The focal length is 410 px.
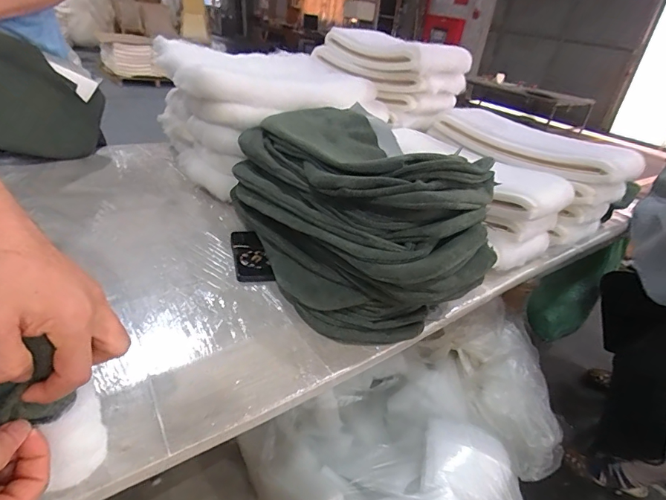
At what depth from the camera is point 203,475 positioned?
1.141 m

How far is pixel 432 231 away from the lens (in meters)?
0.558

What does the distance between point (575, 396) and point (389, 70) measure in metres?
1.395

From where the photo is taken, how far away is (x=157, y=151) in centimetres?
120.6

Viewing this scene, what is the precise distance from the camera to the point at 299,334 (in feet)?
2.018

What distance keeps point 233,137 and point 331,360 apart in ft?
1.767

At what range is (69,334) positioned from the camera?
31.4 centimetres

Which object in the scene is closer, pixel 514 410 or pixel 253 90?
pixel 253 90

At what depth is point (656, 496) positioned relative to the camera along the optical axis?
124.3 centimetres

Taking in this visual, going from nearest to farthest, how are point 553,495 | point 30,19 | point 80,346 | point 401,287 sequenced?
point 80,346, point 401,287, point 30,19, point 553,495

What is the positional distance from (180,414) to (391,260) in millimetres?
314

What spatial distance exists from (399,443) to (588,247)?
2.304 ft

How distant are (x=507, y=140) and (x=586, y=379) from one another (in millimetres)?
1229

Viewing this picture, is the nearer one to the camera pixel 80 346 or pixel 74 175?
pixel 80 346

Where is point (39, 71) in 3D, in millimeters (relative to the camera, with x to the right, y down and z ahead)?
(-668, -406, 951)

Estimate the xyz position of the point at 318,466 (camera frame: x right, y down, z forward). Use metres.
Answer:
(-0.032, 0.491, 0.941)

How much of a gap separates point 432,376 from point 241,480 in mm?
597

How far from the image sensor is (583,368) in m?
1.709

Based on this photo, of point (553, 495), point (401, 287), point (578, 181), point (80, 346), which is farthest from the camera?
point (553, 495)

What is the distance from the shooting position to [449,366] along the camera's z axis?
1167 mm

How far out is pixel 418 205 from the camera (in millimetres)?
543

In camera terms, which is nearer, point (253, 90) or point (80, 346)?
point (80, 346)

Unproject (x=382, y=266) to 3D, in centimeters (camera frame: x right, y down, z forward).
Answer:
(6.5, 2.2, 53.8)
